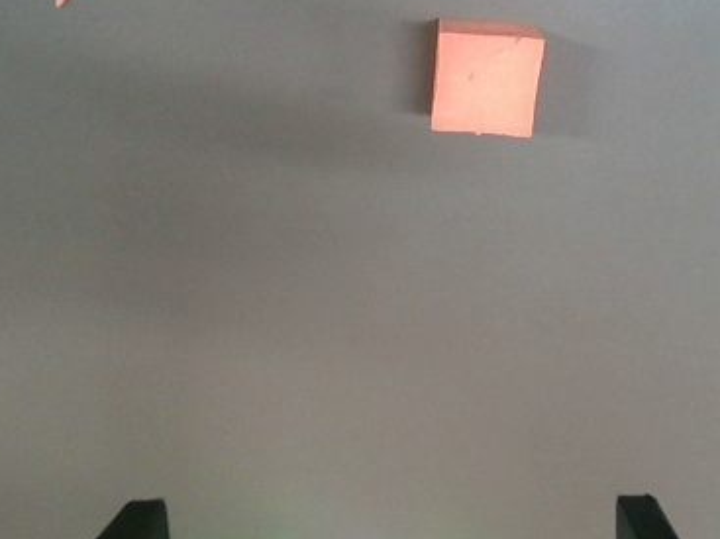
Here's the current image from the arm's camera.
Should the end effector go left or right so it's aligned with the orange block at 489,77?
To grasp the orange block at 489,77, the jaws have to slide right.
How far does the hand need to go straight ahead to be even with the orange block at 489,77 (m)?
To be level with the orange block at 489,77, the gripper must still advance 0.300 metres.
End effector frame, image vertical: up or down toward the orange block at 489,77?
In the gripper's camera frame, the direction toward the orange block at 489,77 is up.
